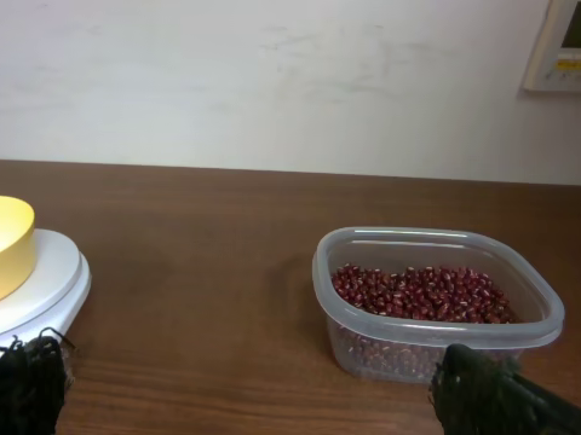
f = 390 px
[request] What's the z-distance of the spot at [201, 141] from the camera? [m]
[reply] Around 0.599 meters
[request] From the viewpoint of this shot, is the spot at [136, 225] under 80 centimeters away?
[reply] Yes
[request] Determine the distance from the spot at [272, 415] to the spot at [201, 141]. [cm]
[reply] Around 43.7 centimeters
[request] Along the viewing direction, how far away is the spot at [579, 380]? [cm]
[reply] Around 31.4 centimeters
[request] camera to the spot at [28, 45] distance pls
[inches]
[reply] Around 20.5 inches
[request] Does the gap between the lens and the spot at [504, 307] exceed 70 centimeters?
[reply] No
